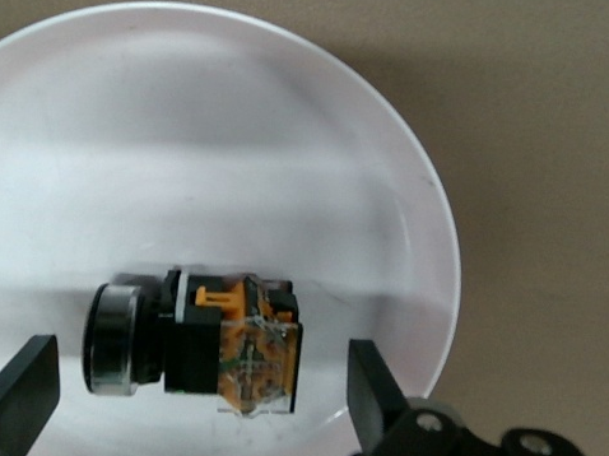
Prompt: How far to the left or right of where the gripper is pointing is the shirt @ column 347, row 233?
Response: I can't spot any shirt.

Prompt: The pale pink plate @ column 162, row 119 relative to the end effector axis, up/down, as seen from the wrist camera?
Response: Up: 7.7 cm.

